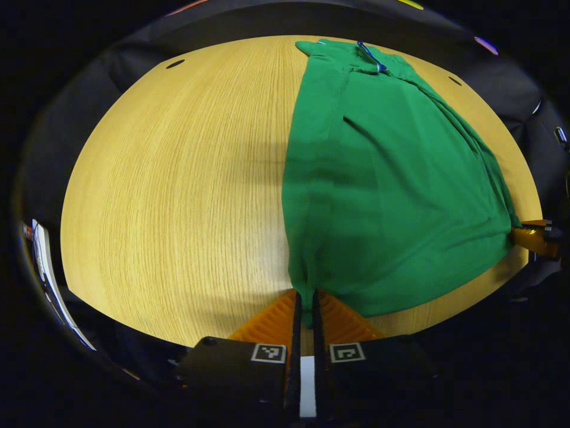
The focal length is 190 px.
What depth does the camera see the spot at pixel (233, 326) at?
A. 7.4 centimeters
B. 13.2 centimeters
B

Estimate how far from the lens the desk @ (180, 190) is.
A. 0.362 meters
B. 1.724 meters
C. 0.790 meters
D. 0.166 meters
D

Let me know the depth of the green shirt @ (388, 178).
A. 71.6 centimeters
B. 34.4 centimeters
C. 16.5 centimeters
C

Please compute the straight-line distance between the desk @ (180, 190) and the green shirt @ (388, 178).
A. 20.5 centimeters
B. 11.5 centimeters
A

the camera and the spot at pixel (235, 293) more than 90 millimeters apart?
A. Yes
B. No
A

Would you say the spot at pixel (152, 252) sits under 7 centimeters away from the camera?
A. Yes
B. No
B

